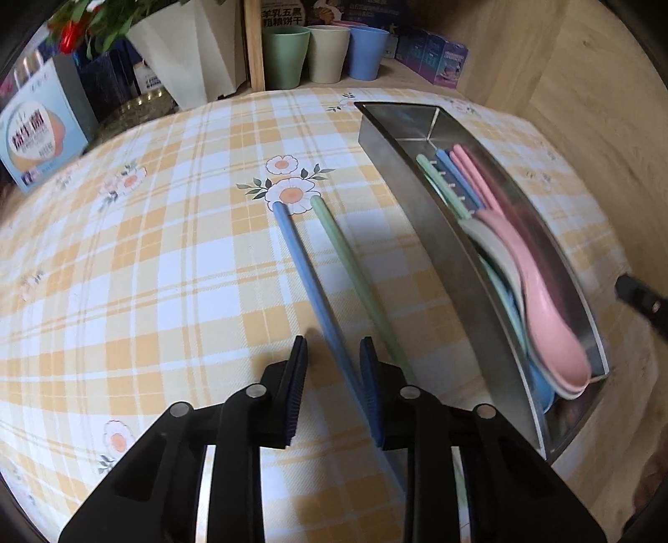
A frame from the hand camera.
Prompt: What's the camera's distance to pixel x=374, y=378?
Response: Estimated at 89 millimetres.

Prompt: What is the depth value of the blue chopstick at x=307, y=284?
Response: That's 146 millimetres.

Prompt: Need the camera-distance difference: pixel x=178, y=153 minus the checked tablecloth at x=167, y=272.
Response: It's 57 millimetres deeper.

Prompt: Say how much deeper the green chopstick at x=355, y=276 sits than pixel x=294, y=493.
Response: About 57 millimetres further away.

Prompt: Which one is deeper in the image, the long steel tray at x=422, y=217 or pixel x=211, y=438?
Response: It would be the long steel tray at x=422, y=217.

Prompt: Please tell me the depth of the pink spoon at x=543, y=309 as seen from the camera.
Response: About 113 millimetres.

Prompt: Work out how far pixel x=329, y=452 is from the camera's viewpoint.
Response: I'd estimate 106 millimetres.

